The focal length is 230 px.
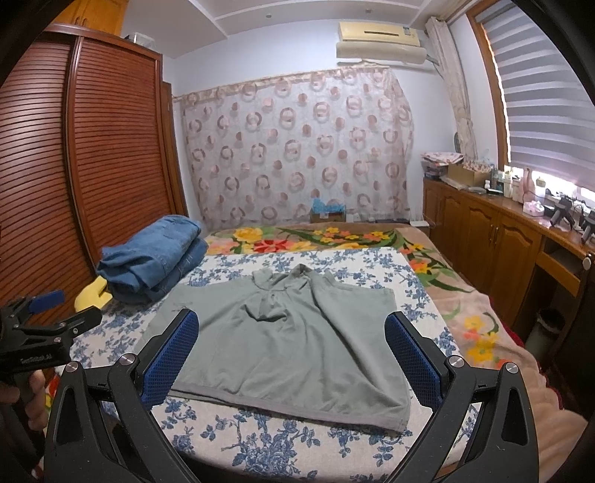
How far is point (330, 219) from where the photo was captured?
199.1 centimetres

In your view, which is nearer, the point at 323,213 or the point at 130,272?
the point at 130,272

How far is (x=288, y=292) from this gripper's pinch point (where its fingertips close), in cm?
28.1

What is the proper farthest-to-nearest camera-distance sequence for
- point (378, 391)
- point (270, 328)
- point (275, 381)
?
point (270, 328)
point (275, 381)
point (378, 391)

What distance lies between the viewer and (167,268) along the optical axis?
0.427 meters

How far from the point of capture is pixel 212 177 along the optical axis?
2.212 metres

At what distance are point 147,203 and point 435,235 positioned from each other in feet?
7.564

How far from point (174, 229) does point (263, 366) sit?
1.390ft

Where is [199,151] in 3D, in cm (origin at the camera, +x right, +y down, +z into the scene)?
(-96.6, -99.3, 211.4)

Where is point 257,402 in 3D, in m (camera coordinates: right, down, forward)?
(-0.037, 0.169, 0.206)

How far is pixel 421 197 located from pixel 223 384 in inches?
93.63

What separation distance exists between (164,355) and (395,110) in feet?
7.737

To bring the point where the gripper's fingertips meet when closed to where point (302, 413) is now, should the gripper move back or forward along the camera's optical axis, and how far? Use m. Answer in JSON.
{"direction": "forward", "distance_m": 0.063}

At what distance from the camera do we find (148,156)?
3.540 ft

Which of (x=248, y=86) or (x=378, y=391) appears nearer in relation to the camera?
(x=378, y=391)

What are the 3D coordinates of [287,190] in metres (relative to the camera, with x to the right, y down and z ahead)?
(-0.042, -0.553, 2.193)

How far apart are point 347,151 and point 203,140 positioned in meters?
1.458

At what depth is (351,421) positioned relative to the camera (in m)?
0.176

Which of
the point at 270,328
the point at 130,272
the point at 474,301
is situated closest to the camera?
the point at 270,328

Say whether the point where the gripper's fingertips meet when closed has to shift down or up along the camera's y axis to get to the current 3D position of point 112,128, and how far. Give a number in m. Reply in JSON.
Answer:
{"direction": "up", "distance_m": 0.627}

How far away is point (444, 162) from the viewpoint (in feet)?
5.030

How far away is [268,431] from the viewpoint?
0.580 ft

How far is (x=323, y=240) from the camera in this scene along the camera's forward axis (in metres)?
1.341

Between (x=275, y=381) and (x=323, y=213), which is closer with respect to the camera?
(x=275, y=381)

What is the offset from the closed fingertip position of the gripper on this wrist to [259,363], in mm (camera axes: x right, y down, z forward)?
(-42, 113, 135)

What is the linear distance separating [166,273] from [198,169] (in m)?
2.097

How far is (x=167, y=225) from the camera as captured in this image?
0.541 m
